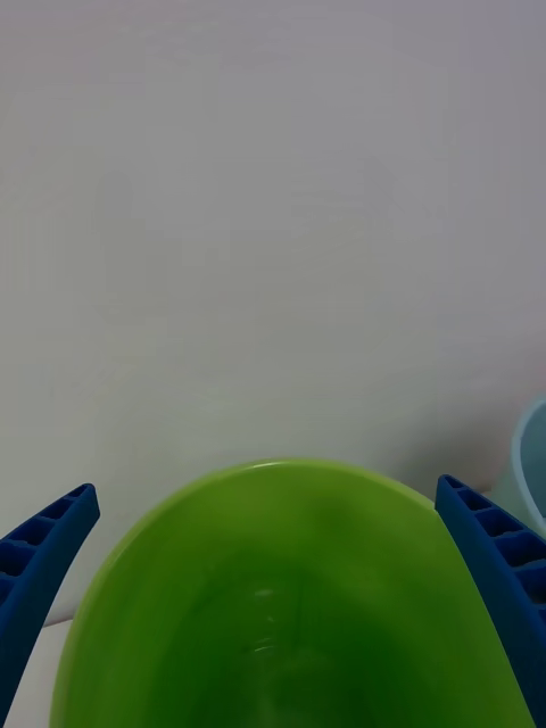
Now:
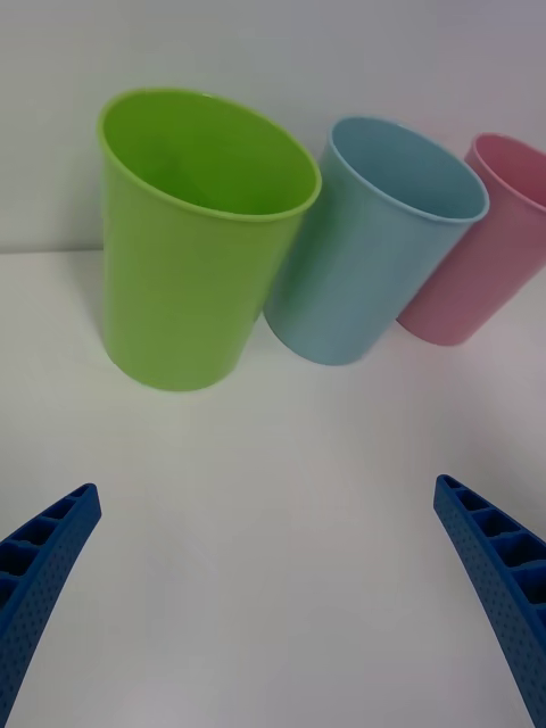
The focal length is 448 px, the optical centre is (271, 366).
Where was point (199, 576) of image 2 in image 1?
out of view
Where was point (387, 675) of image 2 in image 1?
out of view
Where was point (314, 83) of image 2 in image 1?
[445, 339]
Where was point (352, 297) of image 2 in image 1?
out of view
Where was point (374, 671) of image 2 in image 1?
out of view
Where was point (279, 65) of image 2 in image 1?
[387, 335]
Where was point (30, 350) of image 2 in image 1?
out of view
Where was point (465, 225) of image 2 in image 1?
out of view
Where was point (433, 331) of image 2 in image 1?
out of view
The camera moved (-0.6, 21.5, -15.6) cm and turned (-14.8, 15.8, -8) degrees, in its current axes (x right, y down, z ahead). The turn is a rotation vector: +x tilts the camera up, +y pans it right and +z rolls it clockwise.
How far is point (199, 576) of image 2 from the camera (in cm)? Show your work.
Match in image 1: out of view, so can't triangulate
Estimated depth ≈ 35.7 cm
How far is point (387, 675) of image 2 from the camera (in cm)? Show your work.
Match in image 1: out of view, so can't triangulate
Estimated depth ≈ 35.7 cm
